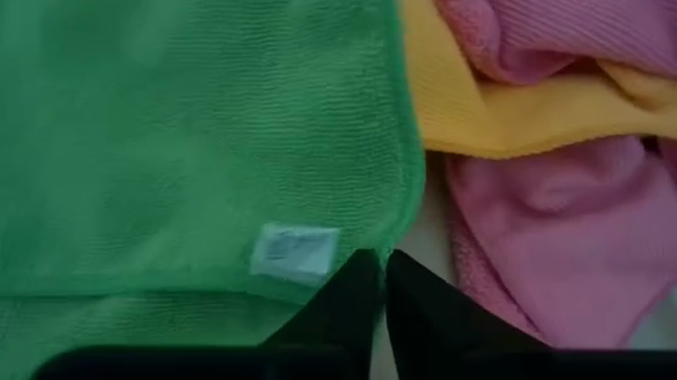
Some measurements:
The estimated depth of the white label at (294, 251) from the camera is 118 millimetres.
In the real scene, pixel (445, 33) and the white label at (294, 251) are separated by 91 millimetres, point to point.
In camera coordinates, pixel (382, 40) has a depth of 117 millimetres.
In this image, the depth of pixel (203, 42) is roughly 128 millimetres.
